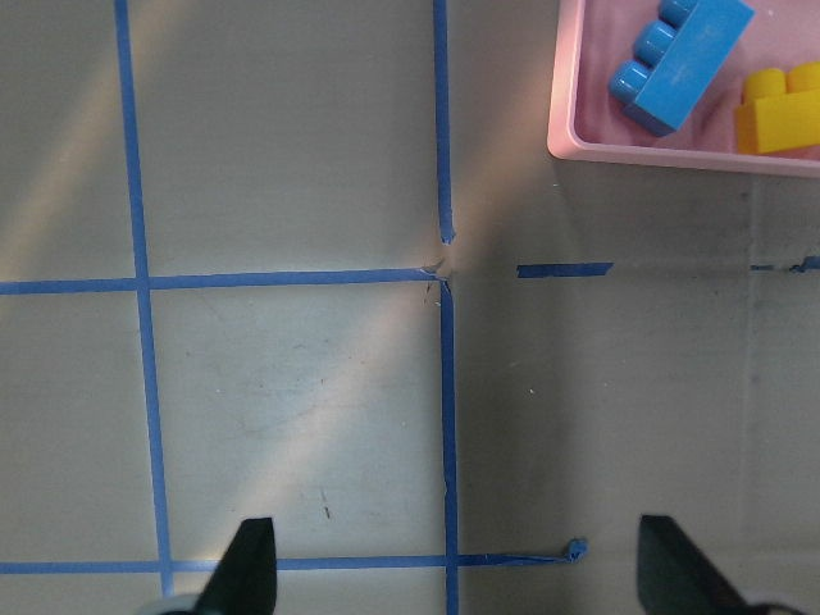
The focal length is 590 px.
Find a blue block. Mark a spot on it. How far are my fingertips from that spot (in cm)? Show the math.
Where the fingertips would meet: at (459, 522), depth ~ 16.0 cm
Blue block: at (682, 50), depth ~ 41.1 cm
Forward = object depth - fingertip depth = 41.1 - 16.0 = 25.1 cm
Right of the fingertips ~ 17.4 cm
Down from the fingertips ~ -23.7 cm
Distance = sqrt(forward**2 + right**2 + down**2) = sqrt(25.1**2 + 17.4**2 + (-23.7)**2) = 38.7 cm
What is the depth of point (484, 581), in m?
0.498
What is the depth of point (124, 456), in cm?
49.0
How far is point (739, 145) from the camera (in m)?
0.445
